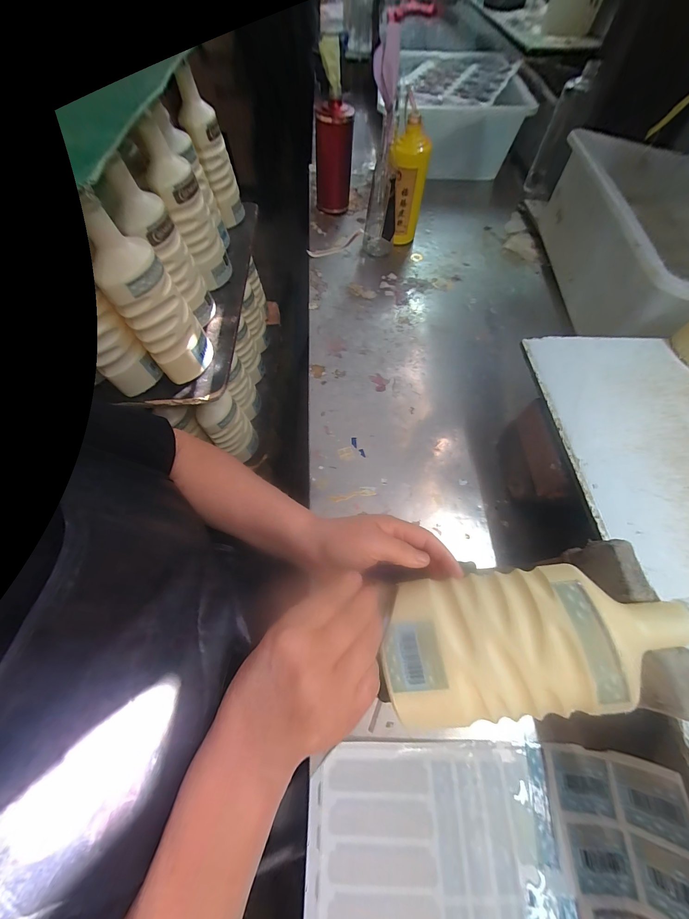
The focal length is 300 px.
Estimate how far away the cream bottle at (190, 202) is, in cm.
48.9
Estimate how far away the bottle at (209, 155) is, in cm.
55.9
